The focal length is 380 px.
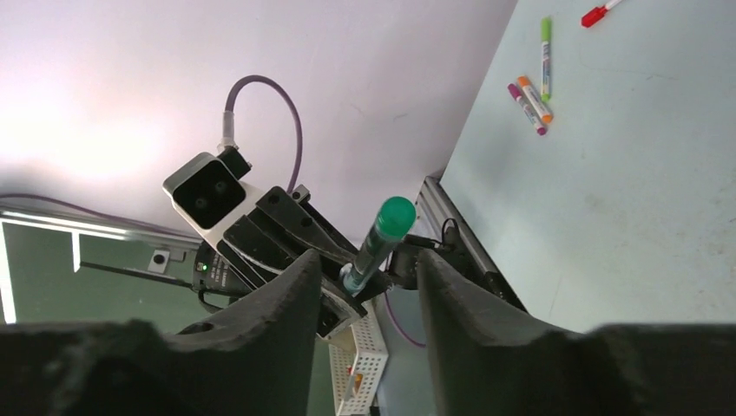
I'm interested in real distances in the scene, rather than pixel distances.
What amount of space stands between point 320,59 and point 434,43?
234mm

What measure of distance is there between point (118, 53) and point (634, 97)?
32.99 inches

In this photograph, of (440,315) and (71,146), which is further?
(71,146)

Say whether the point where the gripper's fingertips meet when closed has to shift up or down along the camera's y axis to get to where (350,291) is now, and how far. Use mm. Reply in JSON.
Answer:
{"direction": "down", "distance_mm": 24}

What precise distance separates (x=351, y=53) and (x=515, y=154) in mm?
388

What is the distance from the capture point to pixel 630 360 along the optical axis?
3.2cm

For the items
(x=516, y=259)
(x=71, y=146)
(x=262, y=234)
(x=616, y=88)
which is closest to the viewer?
(x=262, y=234)

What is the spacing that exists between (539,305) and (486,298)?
44.3 centimetres

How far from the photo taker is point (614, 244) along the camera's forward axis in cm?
39.3

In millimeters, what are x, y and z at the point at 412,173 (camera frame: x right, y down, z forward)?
(101, -84, 910)

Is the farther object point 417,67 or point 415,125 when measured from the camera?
point 415,125

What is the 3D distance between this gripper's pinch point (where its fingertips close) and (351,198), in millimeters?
776

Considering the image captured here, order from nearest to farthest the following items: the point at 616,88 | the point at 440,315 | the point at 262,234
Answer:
1. the point at 440,315
2. the point at 262,234
3. the point at 616,88

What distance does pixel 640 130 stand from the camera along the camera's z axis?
39.1 cm

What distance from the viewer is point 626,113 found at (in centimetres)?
41.2

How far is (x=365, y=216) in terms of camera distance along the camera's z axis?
95.4 cm

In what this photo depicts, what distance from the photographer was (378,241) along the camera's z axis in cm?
10.4

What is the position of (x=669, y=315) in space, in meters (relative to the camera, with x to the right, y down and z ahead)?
(0.265, 0.096, 0.328)

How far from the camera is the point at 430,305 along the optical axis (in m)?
0.112

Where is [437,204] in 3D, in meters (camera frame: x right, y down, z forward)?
(0.145, -0.008, 0.823)

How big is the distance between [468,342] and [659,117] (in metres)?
0.427

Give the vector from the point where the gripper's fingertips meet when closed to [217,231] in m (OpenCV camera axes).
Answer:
(-0.111, -0.001, 0.121)

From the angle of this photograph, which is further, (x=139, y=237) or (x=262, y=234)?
(x=139, y=237)

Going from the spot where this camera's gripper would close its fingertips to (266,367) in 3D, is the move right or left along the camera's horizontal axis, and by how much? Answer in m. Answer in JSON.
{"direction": "left", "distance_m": 0.020}

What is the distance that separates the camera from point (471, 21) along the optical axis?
2.452 feet

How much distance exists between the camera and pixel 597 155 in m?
0.438

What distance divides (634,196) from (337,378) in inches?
34.30
